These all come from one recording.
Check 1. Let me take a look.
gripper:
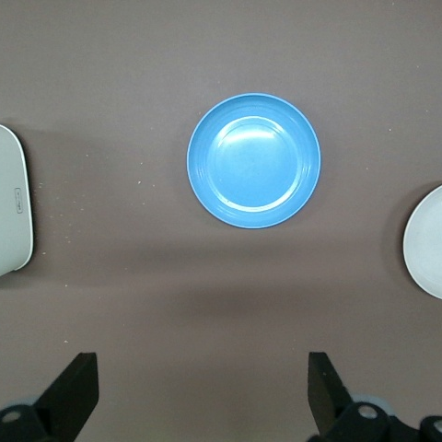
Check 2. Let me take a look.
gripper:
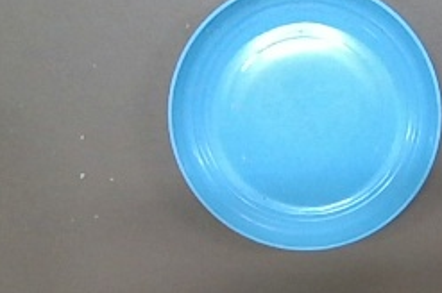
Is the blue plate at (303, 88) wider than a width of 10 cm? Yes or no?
Yes.
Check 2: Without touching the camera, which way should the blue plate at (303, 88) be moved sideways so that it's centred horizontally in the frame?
Left.
